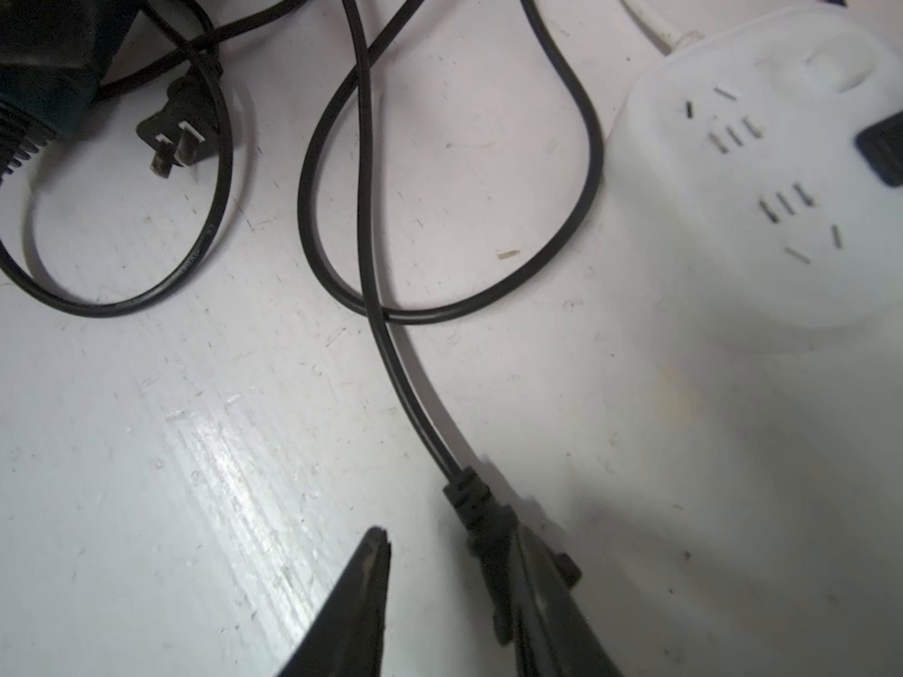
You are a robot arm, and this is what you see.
Horizontal and vertical move so the jaws point at the power strip at (773,268)? Report lengths in meters. Answer in JSON. Use signs: + is right and up.
Answer:
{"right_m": 0.090, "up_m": 0.051}
How much farther forward along the tool axis is the power strip at (773,268) than the fingertips? Report lengths in meters. Answer in JSON.
Answer:
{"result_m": 0.044}
teleop check: sideways distance from claw to the black plug at (478,514)? Report lengths in meters. Answer in JSON. Use signs: + is right.
Answer:
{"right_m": 0.007}
Along the line the hand is pointing, how far ahead of the fingertips does the black plug at (478,514) lie? Report lengths in meters. Answer in JSON.
Answer:
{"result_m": 0.015}
